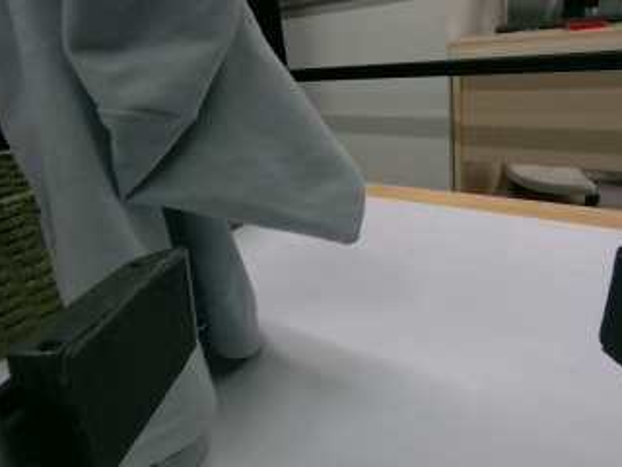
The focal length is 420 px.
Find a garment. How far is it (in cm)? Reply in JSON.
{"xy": [142, 125], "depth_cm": 17.8}
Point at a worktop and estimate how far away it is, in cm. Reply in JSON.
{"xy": [490, 322], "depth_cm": 31.9}
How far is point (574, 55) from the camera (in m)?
0.99
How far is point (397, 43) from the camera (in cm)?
151.0
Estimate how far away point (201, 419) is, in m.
0.22
